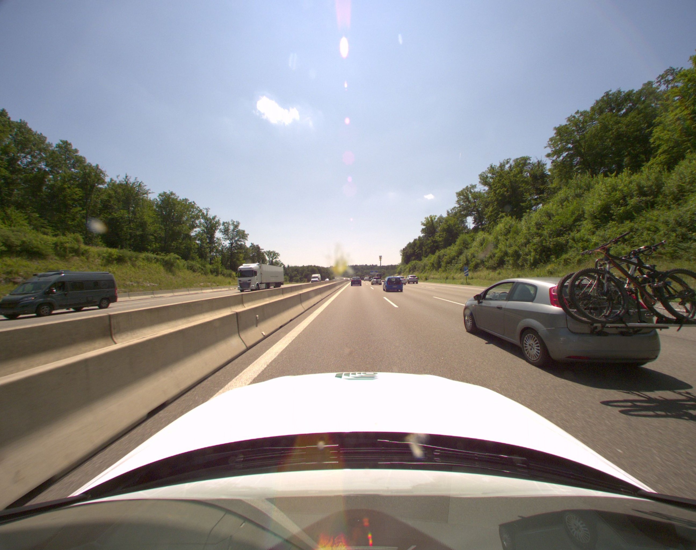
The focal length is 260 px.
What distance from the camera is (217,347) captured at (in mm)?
4575

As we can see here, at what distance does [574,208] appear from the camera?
97.5 feet

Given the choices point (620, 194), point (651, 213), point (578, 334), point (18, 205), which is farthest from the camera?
point (18, 205)

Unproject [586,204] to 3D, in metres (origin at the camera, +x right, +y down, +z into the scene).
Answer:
(25.80, -7.52, 28.78)

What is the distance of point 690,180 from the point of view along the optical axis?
20484 mm

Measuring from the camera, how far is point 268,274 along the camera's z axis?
140ft

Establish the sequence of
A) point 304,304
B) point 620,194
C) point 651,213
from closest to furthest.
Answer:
1. point 304,304
2. point 651,213
3. point 620,194

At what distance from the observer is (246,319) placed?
5.87 meters

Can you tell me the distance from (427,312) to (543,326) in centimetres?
666

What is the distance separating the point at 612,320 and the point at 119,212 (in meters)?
69.8

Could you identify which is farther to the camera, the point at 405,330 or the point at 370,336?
the point at 405,330

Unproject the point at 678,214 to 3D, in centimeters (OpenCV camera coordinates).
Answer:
(2296, -409, 1834)

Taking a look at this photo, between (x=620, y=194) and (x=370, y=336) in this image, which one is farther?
(x=620, y=194)

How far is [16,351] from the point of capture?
3.72 meters

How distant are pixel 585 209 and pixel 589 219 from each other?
2.34 metres

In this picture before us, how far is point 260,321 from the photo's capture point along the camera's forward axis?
6.67m

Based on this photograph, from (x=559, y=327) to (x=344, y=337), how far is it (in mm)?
4274

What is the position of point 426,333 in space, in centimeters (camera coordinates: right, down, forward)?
(196, 156, 690)

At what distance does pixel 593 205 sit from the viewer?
2643cm

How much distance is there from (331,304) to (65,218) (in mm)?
61039

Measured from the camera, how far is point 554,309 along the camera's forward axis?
3950 millimetres

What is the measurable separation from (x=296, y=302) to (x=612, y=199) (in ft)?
106
